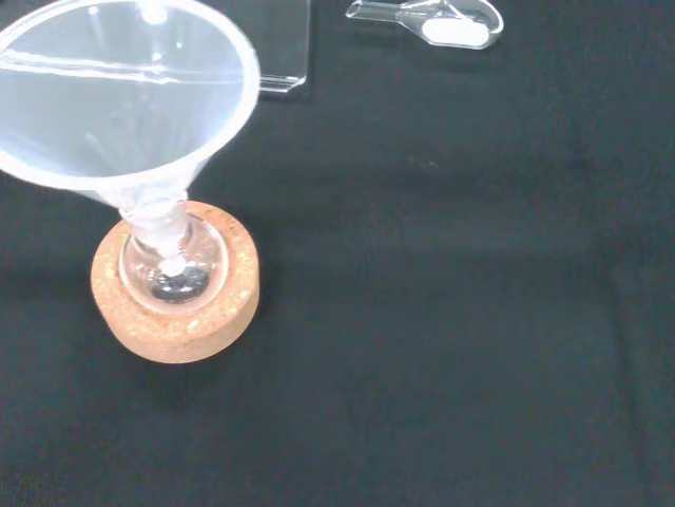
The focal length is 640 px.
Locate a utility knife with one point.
No utility knife in this image
Locate a small flask with one point.
(175, 269)
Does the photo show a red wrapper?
No
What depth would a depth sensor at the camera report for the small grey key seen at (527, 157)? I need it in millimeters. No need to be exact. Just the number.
Not in view
